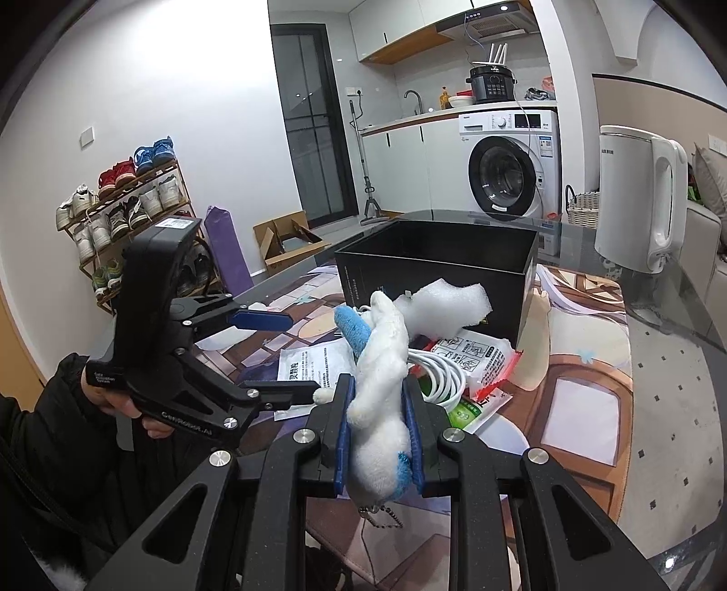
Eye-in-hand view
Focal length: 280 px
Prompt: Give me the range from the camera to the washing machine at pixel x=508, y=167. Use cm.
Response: Roughly 130.5 centimetres from the viewpoint.

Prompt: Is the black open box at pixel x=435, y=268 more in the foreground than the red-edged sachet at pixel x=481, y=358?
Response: No

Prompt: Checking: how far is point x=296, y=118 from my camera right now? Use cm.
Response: That's 187.3 centimetres.

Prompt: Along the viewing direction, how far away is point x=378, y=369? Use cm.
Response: 10.8 centimetres or so.

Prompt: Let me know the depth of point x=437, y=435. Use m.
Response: It's roughly 0.080 metres from the lens.

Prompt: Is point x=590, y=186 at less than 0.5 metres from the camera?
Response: No

